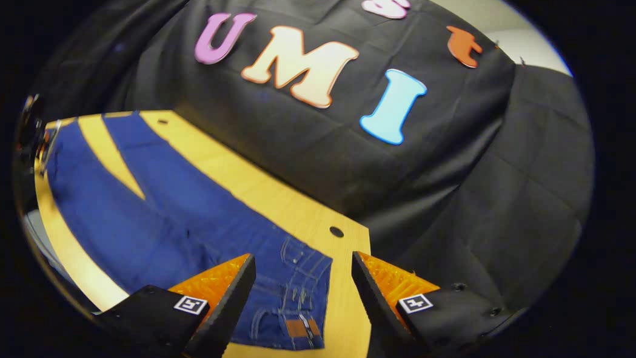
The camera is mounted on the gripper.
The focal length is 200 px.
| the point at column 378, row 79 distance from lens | 0.56 metres |
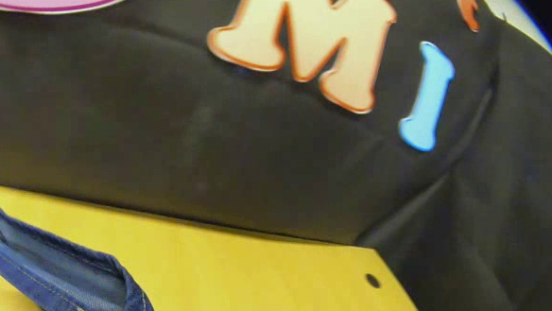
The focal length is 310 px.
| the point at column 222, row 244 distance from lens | 0.51 metres |
